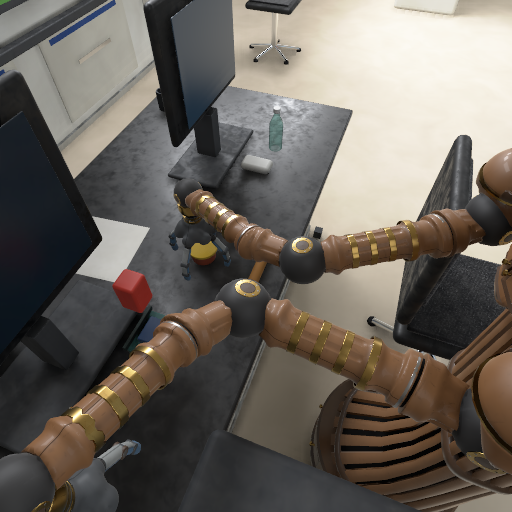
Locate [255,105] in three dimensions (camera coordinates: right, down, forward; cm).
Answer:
(-0.3, -77.5, 197.2)

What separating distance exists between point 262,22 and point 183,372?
4873mm

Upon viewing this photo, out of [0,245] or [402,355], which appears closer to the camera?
[402,355]

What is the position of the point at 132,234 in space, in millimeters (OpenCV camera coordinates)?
(-461, -80, 1430)

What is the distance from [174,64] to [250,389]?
1.51 metres

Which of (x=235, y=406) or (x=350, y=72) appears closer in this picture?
(x=235, y=406)

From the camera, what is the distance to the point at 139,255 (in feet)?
4.50

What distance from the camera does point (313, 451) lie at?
1.73 meters

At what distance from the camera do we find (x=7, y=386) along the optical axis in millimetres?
1060

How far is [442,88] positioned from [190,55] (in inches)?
134.30

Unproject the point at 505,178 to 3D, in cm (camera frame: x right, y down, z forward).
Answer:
(48.8, -15.2, 74.9)

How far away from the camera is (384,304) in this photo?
2270 millimetres

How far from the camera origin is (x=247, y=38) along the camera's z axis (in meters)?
4.47

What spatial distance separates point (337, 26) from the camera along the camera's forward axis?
466.6 cm

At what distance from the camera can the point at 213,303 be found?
666 millimetres

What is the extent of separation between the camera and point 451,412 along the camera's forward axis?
593mm

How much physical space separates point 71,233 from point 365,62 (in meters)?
4.09

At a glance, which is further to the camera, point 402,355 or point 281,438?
point 281,438

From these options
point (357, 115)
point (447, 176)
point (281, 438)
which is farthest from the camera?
point (357, 115)

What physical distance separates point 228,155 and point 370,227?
4.429 ft

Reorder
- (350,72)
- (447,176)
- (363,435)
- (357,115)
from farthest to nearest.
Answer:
(350,72) → (357,115) → (363,435) → (447,176)

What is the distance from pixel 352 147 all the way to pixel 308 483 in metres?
2.97

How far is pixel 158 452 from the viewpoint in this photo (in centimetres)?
98.0
